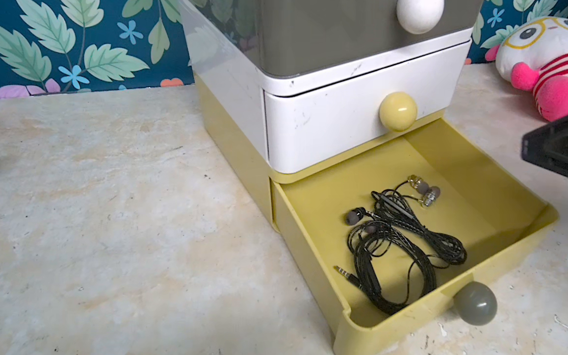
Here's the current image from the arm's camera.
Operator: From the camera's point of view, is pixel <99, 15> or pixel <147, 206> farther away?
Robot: pixel <99, 15>
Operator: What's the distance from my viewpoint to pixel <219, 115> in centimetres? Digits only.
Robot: 34
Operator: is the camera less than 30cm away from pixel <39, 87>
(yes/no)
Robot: no
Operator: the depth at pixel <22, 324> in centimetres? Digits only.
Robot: 26
